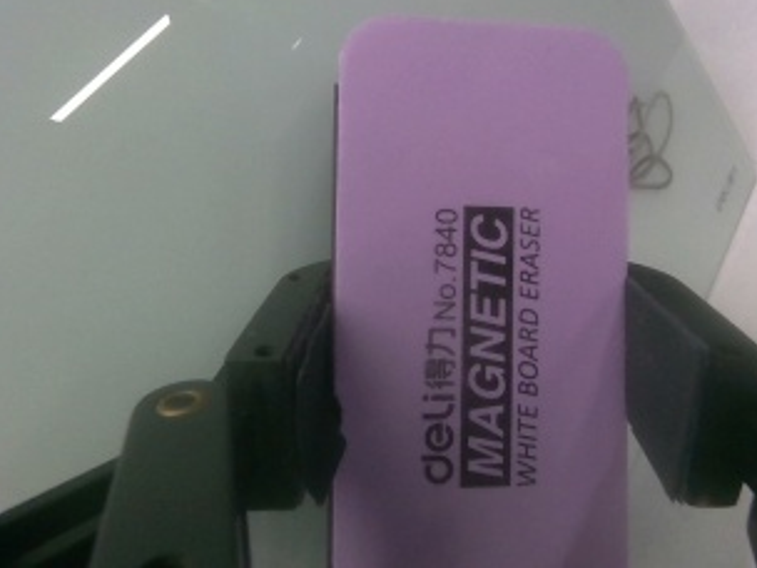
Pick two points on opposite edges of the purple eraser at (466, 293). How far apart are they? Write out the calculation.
True size ≈ 4.3 cm
Edges: (334, 293), (621, 293)
Size in the image = 621 - 334 = 287 px
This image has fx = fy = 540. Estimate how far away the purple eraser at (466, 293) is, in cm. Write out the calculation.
Distance from the camera = focal length * true size / size in the image = 540 * 4.3 / 287 = 8.1 cm
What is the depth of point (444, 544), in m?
0.077
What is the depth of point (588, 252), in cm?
8.3
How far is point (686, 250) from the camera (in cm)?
18.4
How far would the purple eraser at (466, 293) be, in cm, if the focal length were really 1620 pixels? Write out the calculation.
Distance from the camera = focal length * true size / size in the image = 1620 * 4.3 / 287 = 24.3 cm
